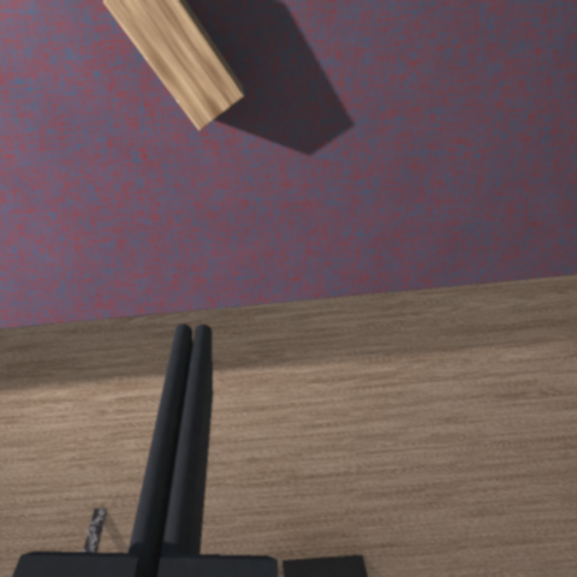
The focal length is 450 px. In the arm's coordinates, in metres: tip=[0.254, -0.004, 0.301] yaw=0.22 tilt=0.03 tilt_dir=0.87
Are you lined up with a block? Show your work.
Block: pixel (180, 55)
Where the gripper would land: (220, 109)
Offset right in the image ≈ -0.027 m
Offset up in the image ≈ 0.045 m
Image right, in the arm's axes = (cos(yaw), sin(yaw)) = (cos(0.22), sin(0.22)) = (0.976, 0.218)
Image up, in the arm's axes = (-sin(yaw), cos(yaw)) = (-0.218, 0.976)
Move = offset right × image right + offset up × image up = -0.027 × (0.976, 0.218) + 0.045 × (-0.218, 0.976) = (-0.036, 0.038) m
Target = tip + move = (0.254, -0.004) + (-0.036, 0.038) = (0.218, 0.034) m
Length of the move = √((-0.036)² + 0.038²) = 0.052 m
Lined up (within 0.02 m)? 0.052 ≥ 0.02, so no
